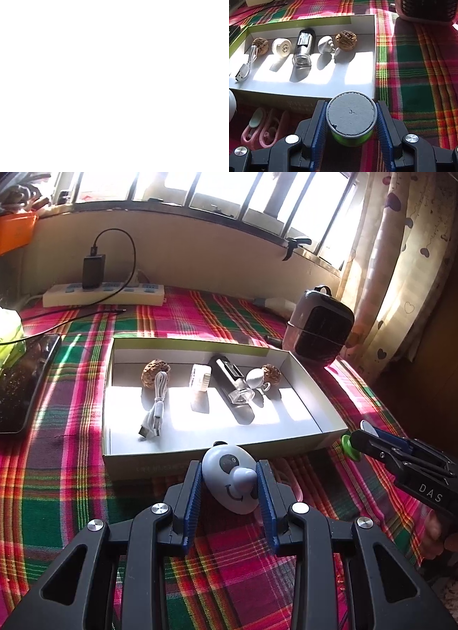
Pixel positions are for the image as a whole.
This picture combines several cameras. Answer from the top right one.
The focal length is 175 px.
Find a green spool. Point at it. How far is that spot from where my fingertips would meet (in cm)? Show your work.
Where the fingertips would meet: at (350, 109), depth ~ 12.9 cm
Green spool: at (351, 121), depth ~ 10.5 cm
Ahead = object depth - fingertip depth = 10.5 - 12.9 = -2.4 cm
Right of the fingertips ~ 0.0 cm
Down from the fingertips ~ 0.1 cm
Total distance = sqrt(ahead**2 + right**2 + down**2) = sqrt((-2.4)**2 + 0.0**2 + 0.1**2) = 2.4 cm
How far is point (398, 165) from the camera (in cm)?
6.6
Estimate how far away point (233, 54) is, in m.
0.256
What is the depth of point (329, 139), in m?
0.161
